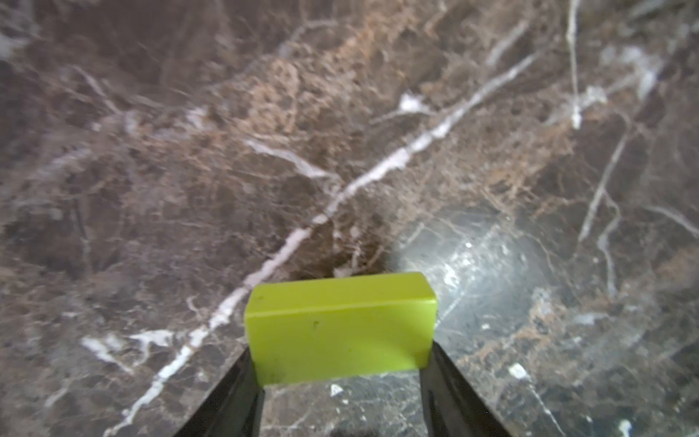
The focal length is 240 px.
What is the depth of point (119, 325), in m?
0.12
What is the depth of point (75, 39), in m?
0.09
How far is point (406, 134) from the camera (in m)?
0.10
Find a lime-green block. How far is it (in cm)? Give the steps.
Pixel: (348, 326)
Endpoints: (247, 336), (436, 317)
Apparent span = sqrt((436 - 247)**2 + (336 - 317)**2) = 190 px
Actual span ~ 6.2 cm
Depth = focal length * actual span / apparent span = 240 * 6.2 / 190 = 7.8 cm
